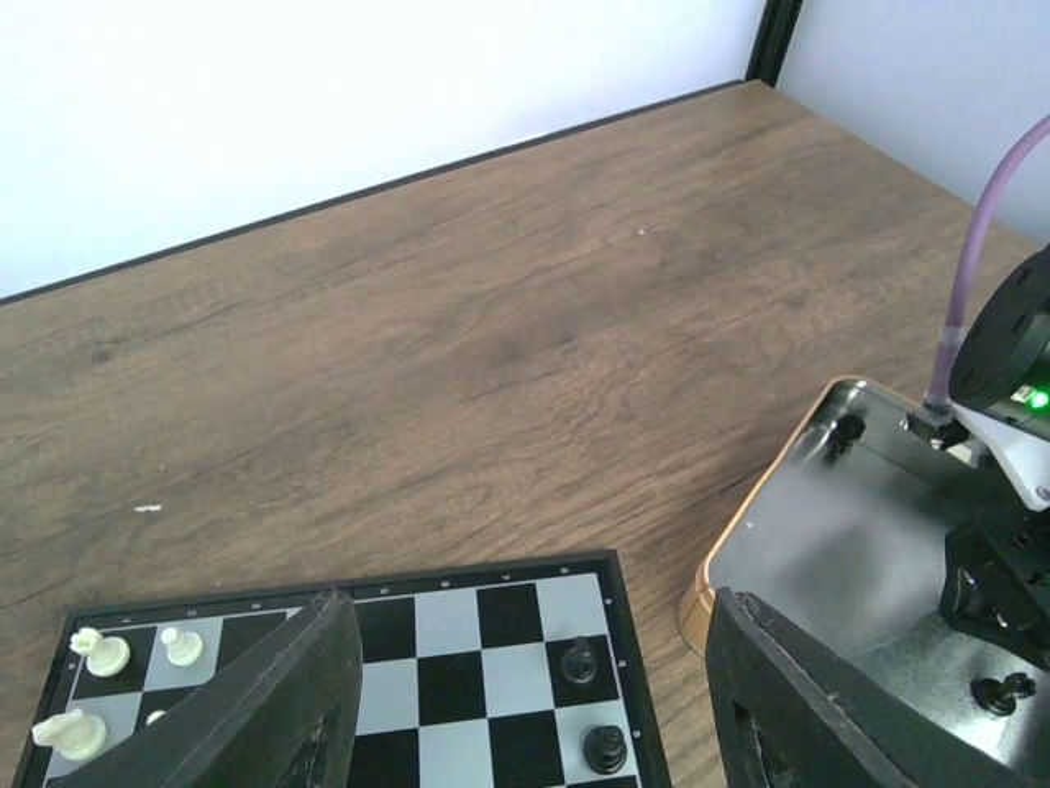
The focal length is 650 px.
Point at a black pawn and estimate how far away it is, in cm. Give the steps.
Position in the image: (602, 746)
Edges: (584, 750), (625, 750)
Size in the image = 625 − 584 = 41 px
Actual size ≈ 1.8 cm
Distance from the camera = focal length × actual size ÷ size in the image = 650 × 1.8 ÷ 41 = 28.5 cm
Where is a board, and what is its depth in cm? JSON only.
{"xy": [468, 701], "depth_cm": 30.0}
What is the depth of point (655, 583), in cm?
35.8
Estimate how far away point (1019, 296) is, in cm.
20.9
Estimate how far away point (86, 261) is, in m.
0.527
